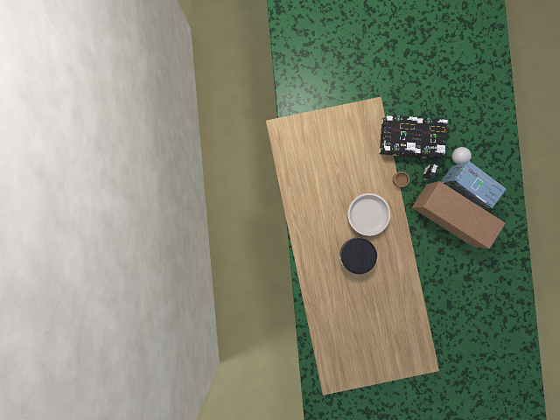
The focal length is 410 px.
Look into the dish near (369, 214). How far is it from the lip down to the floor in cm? 1.8
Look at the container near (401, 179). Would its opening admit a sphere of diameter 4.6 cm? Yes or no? No
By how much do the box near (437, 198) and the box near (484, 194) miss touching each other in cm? 0.9
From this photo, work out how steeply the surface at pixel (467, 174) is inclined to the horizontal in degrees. 1
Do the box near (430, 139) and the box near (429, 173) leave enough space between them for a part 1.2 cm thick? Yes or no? Yes
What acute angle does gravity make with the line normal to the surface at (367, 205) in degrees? 0
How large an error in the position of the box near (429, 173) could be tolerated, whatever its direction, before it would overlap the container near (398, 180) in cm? 3.6
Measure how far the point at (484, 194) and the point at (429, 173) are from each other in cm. 12.6
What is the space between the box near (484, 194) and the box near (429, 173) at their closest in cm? 3.2
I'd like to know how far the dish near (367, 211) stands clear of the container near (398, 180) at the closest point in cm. 4.7
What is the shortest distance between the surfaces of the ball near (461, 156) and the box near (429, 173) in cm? 5.0
